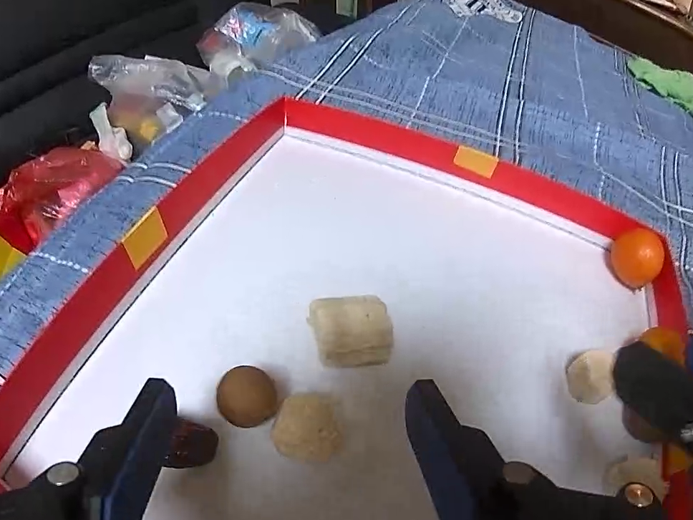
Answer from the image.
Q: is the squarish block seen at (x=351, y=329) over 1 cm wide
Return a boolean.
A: true
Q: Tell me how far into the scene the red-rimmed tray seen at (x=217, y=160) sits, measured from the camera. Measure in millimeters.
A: Estimated at 218 mm.
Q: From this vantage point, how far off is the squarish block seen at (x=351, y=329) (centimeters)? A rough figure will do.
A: Its depth is about 15 cm.
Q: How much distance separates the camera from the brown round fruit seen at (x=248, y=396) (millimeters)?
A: Its depth is about 139 mm.
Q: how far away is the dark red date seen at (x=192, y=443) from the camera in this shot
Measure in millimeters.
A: That's 135 mm.
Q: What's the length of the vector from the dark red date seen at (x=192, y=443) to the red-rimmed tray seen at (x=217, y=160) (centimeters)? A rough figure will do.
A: Best guess: 14 cm.
